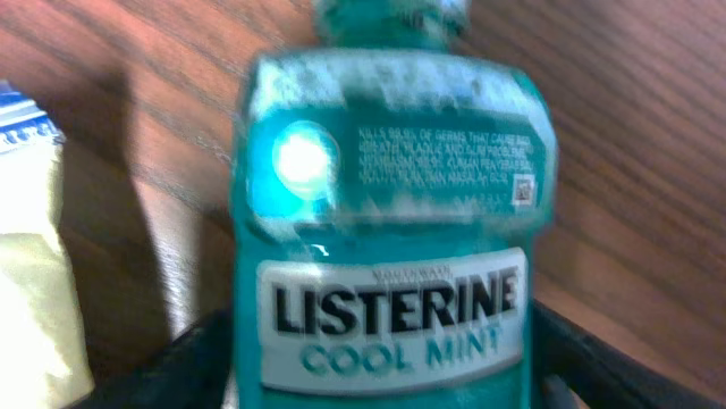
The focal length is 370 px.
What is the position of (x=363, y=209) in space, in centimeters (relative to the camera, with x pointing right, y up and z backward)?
(0.1, -0.1, -5.9)

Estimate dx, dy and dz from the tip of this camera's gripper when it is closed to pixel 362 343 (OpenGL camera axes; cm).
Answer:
(0.1, 1.1, 3.3)

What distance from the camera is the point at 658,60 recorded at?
11.5 cm

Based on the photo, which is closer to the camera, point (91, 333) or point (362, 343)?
point (362, 343)

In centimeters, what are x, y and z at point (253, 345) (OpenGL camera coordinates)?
(-1.9, -2.6, -6.6)

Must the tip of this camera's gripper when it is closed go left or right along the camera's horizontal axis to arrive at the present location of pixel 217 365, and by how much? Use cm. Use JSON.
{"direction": "left", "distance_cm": 3.1}

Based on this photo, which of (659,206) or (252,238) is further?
(659,206)

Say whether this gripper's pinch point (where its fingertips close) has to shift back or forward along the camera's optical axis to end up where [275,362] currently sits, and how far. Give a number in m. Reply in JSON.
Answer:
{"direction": "back", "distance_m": 0.031}

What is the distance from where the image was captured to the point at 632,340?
0.12 m

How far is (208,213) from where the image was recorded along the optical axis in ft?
0.30

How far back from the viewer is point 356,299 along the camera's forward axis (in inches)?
2.41

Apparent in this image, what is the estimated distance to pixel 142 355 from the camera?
0.301 feet

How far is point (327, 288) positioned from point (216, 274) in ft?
0.15

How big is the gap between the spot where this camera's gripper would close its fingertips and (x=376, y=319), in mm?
37

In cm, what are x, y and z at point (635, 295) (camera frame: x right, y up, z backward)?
(9.1, -3.1, -12.0)

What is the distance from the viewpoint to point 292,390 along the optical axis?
63 mm

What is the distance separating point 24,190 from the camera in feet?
0.27

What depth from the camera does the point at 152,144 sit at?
89 mm

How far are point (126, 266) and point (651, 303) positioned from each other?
0.522ft

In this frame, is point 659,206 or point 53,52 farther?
point 659,206

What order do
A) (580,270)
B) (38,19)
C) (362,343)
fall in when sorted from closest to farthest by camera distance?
(362,343) < (38,19) < (580,270)

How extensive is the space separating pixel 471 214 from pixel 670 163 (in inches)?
4.00

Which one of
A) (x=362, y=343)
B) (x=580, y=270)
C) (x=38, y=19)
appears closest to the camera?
(x=362, y=343)

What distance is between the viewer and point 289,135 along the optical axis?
0.06 m

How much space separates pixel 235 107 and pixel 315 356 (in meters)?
0.06

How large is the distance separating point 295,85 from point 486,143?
0.03m

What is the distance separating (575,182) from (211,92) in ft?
0.35
